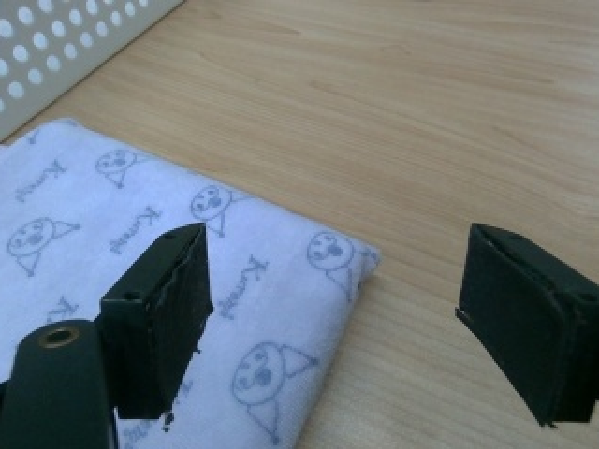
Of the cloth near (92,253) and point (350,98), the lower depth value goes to the cloth near (92,253).
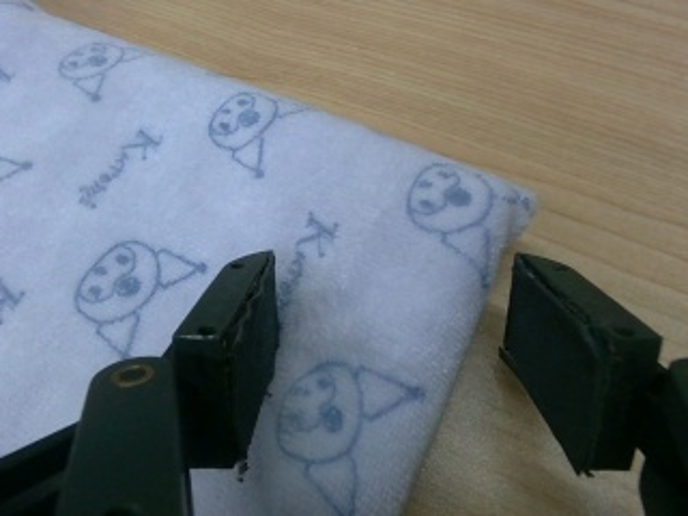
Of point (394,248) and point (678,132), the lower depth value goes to point (394,248).
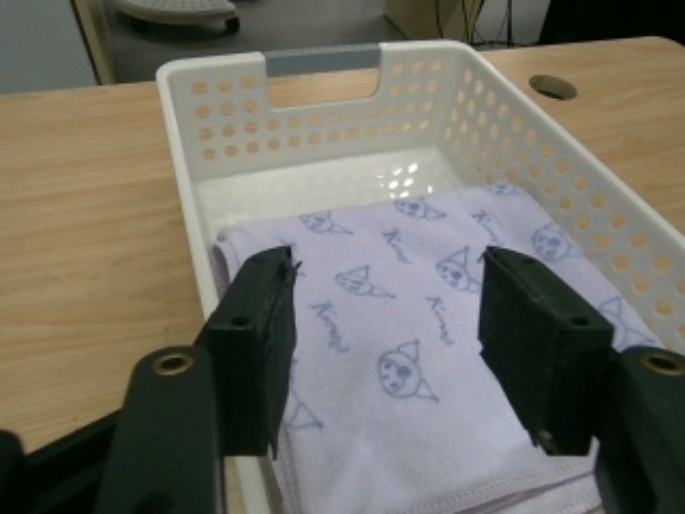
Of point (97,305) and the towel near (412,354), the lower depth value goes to the towel near (412,354).
